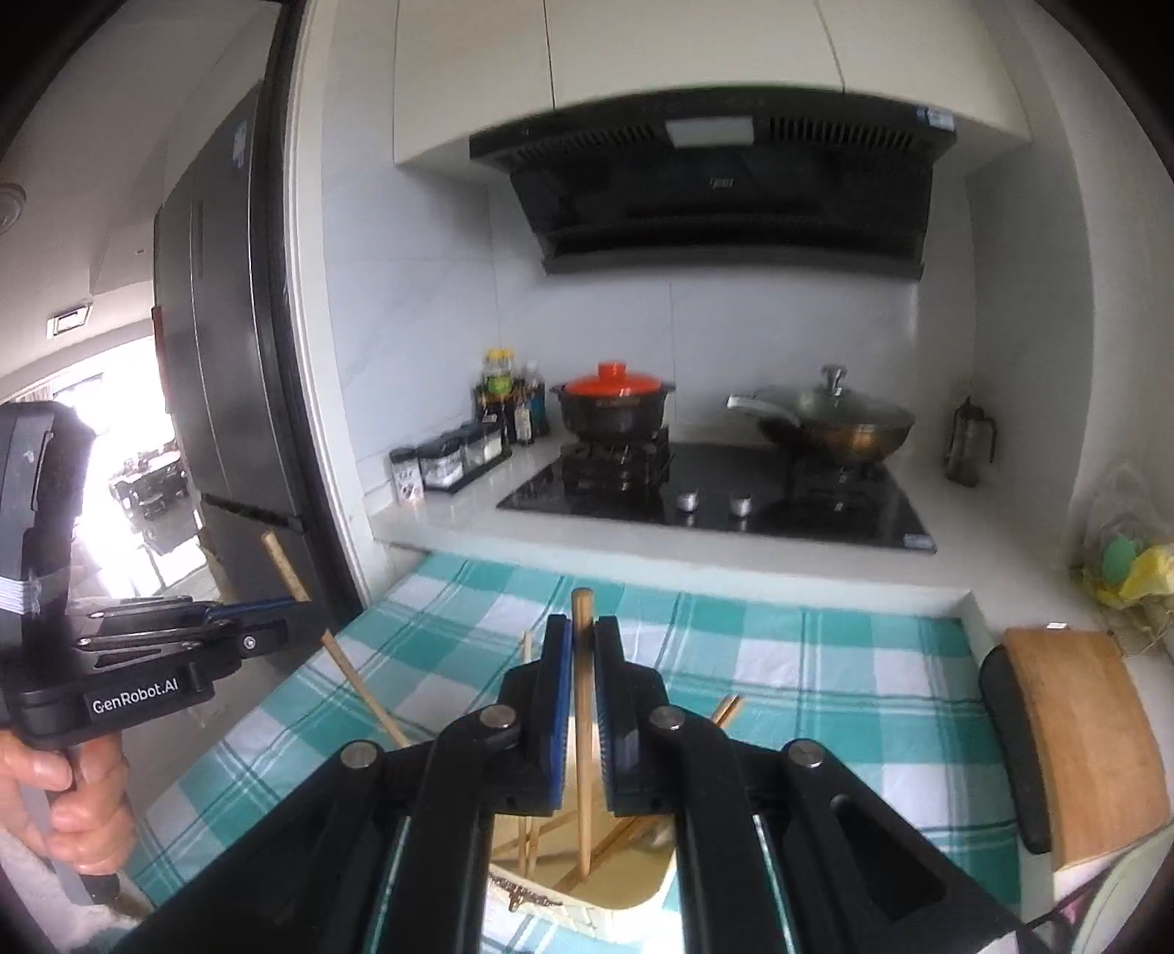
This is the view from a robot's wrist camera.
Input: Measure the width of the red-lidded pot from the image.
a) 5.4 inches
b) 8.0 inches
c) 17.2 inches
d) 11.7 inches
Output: b
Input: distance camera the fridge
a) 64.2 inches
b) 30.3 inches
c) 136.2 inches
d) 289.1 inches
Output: b
